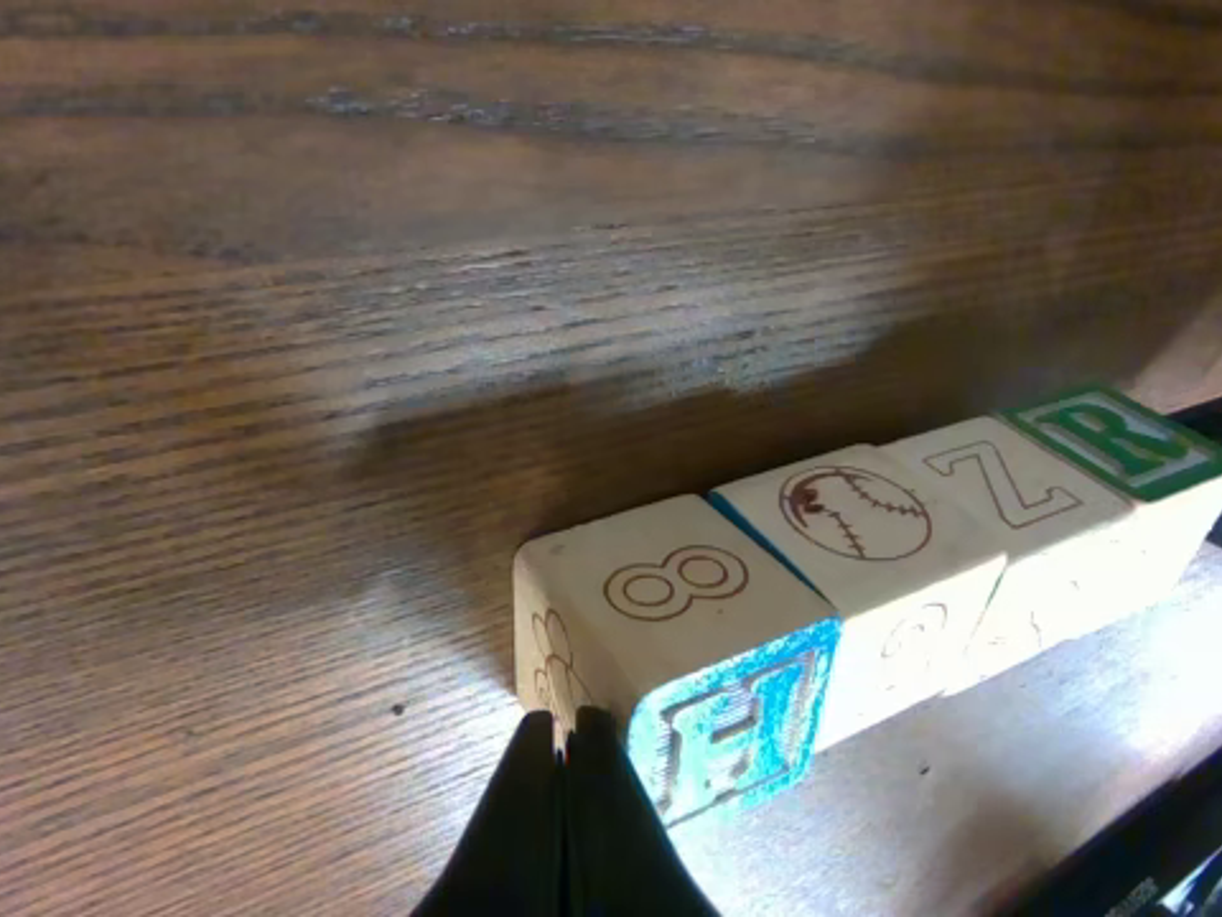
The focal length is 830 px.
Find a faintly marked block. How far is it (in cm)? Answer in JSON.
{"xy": [675, 632], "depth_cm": 9.6}
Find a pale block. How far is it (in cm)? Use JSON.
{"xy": [1047, 513], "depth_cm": 12.2}
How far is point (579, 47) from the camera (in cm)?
8.5
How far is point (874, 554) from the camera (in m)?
0.11
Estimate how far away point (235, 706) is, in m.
0.10
